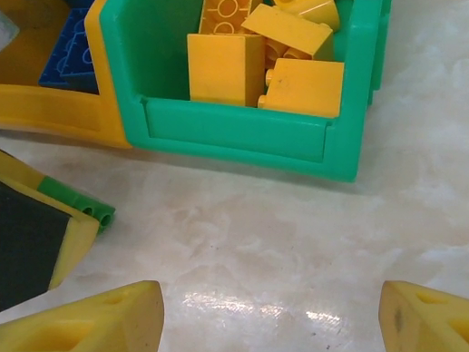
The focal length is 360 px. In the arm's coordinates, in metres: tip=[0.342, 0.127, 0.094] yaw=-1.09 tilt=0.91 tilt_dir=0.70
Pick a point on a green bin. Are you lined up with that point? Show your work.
Green bin: pixel (242, 138)
Where the gripper would land if it went straight down: (317, 311)
Gap right in the image ≈ -0.025 m
Gap up in the image ≈ 0.075 m
Image right, in the arm's axes = (cos(yaw), sin(yaw)) = (cos(-1.09), sin(-1.09)) = (0.462, -0.887)
Image up, in the arm's axes = (-sin(yaw), cos(yaw)) = (0.887, 0.462)
Move = gap right × image right + gap up × image up = -0.025 × (0.462, -0.887) + 0.075 × (0.887, 0.462) = (0.055, 0.057) m
New position = tip + move = (0.342, 0.127) + (0.055, 0.057) = (0.397, 0.184) m
Distance to move = √(0.055² + 0.057²) = 0.079 m
Lined up (within 0.02 m)? 0.079 ≥ 0.02, so no
